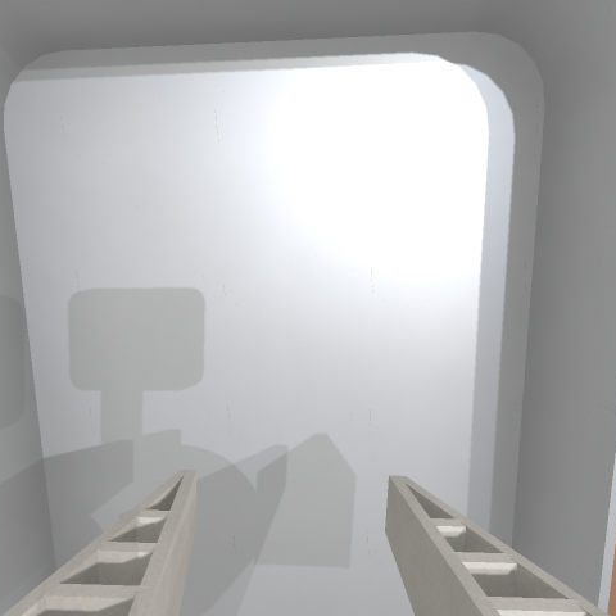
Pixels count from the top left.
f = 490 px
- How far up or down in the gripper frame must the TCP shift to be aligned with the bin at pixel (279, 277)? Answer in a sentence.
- In the tool frame, the bin's up/down displacement from the approach line is 6 cm up.
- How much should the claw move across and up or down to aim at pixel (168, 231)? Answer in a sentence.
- Lining the jaws up with pixel (168, 231) requires a translation of 4 cm to the left and 7 cm up.
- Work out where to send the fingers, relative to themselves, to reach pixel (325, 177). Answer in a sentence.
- The fingertips will meet pixel (325, 177) after a gripper-frame move of 1 cm to the right, 9 cm up and 6 cm forward.
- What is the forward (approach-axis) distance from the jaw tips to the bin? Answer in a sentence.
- The bin lies ahead of the gripper tips, along the gripper axis, by 6 cm.
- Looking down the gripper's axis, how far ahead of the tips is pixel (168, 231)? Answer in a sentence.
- In the pointing direction, the distance still to close between the jaws and pixel (168, 231) is 6 cm.
